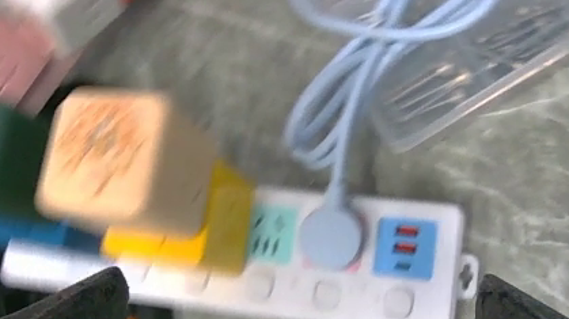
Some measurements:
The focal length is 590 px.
Q: If this photo were mirrored left-to-right, would the white power strip then appear to the left of the beige cube socket at x=132, y=156?
A) yes B) no
A: A
Q: Sliding the white power strip toward the yellow cube socket at x=212, y=251? Push it right or left, as the camera sees it?
A) right B) left
A: B
